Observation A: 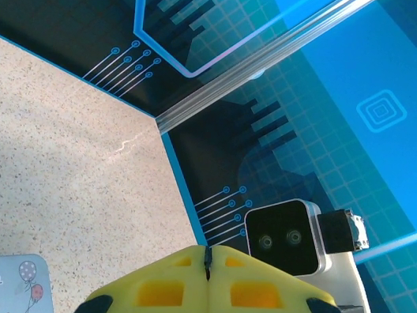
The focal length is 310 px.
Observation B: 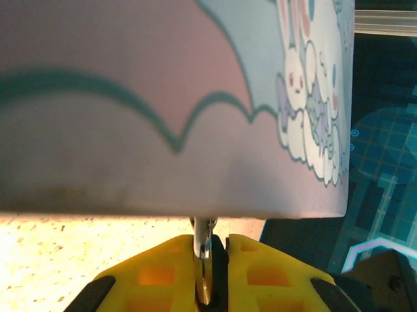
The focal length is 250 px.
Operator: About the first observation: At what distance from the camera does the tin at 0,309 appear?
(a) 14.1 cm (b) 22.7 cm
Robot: (b)
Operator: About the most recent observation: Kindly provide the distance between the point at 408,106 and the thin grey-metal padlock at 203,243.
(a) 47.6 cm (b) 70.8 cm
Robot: (b)
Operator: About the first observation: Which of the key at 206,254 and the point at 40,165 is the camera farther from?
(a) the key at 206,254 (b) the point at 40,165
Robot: (b)
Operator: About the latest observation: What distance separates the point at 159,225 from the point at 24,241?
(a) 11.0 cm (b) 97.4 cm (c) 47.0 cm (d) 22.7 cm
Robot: (a)
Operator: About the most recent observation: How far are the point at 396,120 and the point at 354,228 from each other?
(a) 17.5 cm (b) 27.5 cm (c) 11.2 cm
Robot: (b)
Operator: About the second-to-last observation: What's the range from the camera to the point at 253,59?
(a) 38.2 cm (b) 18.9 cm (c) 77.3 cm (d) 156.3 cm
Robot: (c)
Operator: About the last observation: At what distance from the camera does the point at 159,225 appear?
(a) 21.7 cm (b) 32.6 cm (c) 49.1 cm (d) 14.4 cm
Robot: (a)
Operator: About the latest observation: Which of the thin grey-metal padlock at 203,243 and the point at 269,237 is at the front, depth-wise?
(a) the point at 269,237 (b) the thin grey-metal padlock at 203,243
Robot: (b)
